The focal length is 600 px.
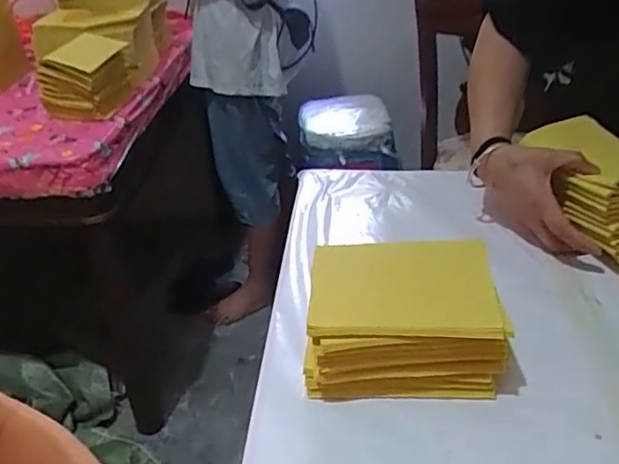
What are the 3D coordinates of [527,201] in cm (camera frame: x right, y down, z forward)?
(24.8, -3.5, 66.9)

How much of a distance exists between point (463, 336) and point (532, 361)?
0.106 m

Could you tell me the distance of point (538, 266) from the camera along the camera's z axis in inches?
26.55

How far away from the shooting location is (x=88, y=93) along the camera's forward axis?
49.50 inches

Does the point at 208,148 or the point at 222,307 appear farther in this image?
the point at 222,307

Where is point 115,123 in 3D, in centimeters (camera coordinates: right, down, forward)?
(-40.5, -22.8, 128.5)

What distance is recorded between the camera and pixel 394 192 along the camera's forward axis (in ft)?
2.684

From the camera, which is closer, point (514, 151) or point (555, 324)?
point (555, 324)

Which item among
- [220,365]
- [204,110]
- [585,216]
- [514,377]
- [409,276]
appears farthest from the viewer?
[220,365]

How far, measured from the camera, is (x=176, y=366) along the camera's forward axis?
73.19 inches

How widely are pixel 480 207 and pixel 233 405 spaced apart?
3.656 ft

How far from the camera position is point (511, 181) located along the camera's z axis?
690mm

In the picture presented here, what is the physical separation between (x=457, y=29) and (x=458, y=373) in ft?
3.583

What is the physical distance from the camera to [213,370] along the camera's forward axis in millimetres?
1843

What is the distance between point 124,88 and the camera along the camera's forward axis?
1.432 metres

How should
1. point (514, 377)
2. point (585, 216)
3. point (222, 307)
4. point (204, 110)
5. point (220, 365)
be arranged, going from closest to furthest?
point (514, 377)
point (585, 216)
point (204, 110)
point (220, 365)
point (222, 307)

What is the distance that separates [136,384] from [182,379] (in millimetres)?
140

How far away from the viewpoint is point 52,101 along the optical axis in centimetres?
128.9

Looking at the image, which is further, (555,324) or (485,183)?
(485,183)

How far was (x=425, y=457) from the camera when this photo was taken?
1.641 ft

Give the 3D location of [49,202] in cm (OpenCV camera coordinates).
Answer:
(-50.6, -5.8, 121.0)

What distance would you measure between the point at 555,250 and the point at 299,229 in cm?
30.9

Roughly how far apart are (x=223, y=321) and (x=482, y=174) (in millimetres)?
1434
